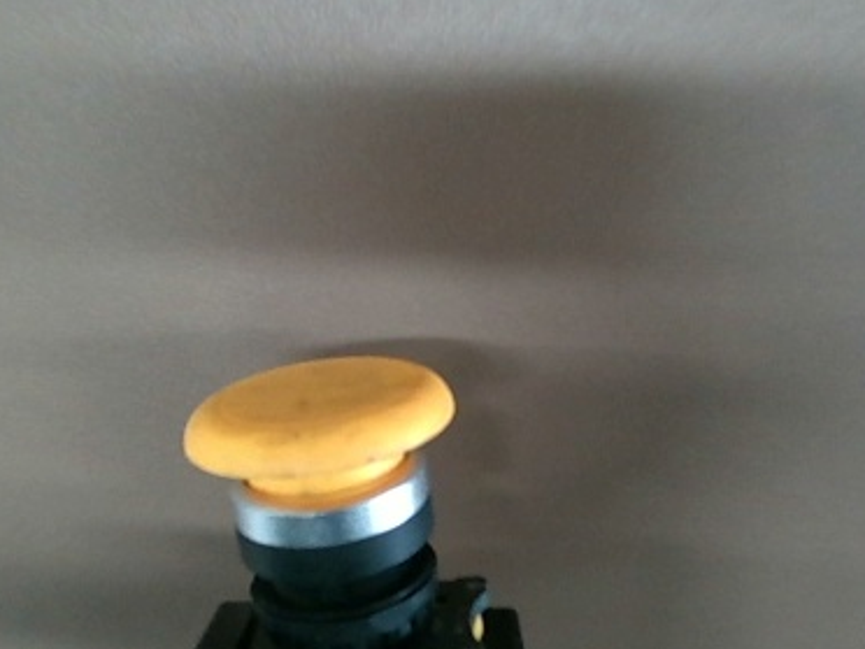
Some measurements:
Check the length of the orange-yellow cap.
=> In real life, the orange-yellow cap is about 4.0cm long.
The orange-yellow cap — depth?
=> The orange-yellow cap has a depth from the camera of 12.8cm.
